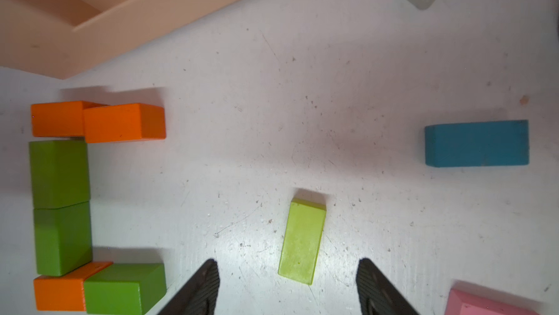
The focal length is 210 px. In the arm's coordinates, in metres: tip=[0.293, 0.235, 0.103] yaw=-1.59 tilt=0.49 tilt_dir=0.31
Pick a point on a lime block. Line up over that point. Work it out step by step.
Lime block: at (302, 243)
Where the gripper would land: (308, 217)
Error right in the picture ≈ -0.005 m
Error up in the picture ≈ -0.020 m
Picture right, in the arm's axes = (cos(yaw), sin(yaw)) = (cos(-1.59), sin(-1.59)) = (-0.019, -1.000)
Picture up, in the arm's axes = (-sin(yaw), cos(yaw)) = (1.000, -0.019)
Move = error right × picture right + error up × picture up = -0.005 × (-0.019, -1.000) + (-0.020) × (1.000, -0.019) = (-0.020, 0.005) m
Goal = tip + move = (0.293, 0.235) + (-0.020, 0.005) = (0.273, 0.240) m
Distance to move = √((-0.020)² + 0.005²) = 0.021 m
Already lined up (within 0.02 m)? 0.021 ≥ 0.02, so no
